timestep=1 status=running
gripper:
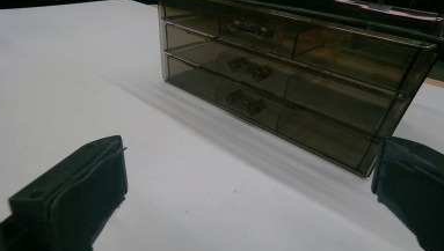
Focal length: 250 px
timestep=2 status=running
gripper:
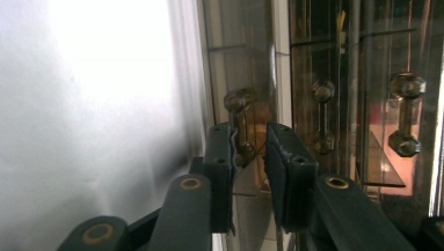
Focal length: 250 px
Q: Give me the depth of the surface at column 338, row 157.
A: 10.4 cm.
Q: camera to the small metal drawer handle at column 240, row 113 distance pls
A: Somewhere near 10.0 cm.
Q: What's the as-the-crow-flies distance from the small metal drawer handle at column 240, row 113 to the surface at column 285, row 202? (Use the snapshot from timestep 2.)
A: Straight line: 3.9 cm.
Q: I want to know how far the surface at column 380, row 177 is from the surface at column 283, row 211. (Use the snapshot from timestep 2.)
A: I'd say 5.0 cm.
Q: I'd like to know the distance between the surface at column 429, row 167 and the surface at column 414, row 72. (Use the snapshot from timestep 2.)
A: Estimated: 3.6 cm.
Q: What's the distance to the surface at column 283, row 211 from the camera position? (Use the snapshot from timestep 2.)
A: Around 7.7 cm.
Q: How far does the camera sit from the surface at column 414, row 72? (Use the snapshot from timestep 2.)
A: Looks like 8.8 cm.
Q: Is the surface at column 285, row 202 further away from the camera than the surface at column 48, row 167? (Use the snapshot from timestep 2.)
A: Yes.
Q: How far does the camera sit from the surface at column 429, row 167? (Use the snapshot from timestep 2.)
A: It's roughly 9.2 cm from the lens.
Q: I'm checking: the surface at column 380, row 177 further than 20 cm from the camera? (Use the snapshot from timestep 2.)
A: No.
